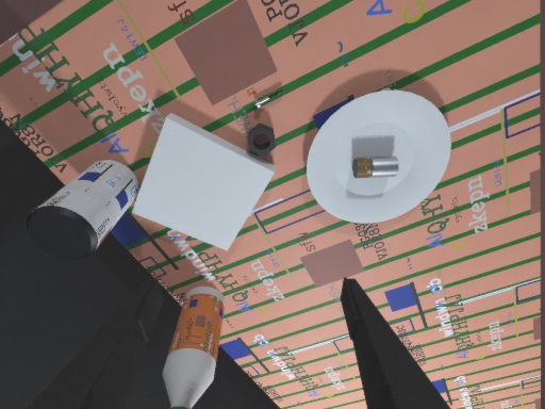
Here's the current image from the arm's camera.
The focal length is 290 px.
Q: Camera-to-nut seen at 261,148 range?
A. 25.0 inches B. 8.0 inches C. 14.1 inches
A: C. 14.1 inches
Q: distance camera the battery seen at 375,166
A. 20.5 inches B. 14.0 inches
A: B. 14.0 inches
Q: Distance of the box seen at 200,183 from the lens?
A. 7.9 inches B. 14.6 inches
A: B. 14.6 inches
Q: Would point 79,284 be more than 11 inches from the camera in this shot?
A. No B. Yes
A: B. Yes
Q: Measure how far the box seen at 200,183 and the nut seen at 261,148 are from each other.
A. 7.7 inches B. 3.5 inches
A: B. 3.5 inches
